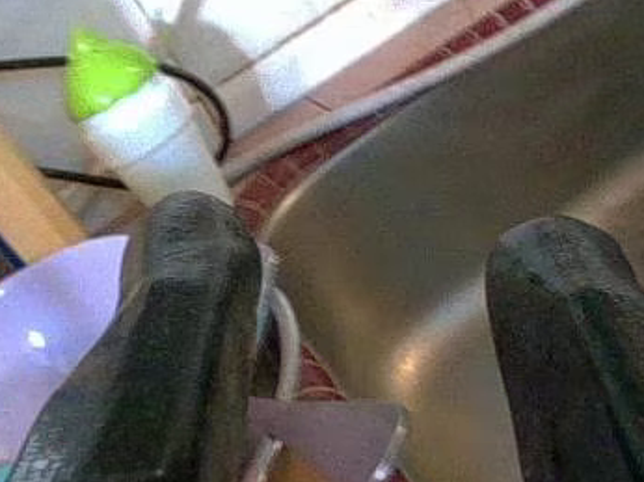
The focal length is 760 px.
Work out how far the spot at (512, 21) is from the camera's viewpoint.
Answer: approx. 43.8 centimetres
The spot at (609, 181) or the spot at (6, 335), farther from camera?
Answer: the spot at (609, 181)
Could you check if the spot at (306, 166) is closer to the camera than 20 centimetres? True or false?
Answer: false
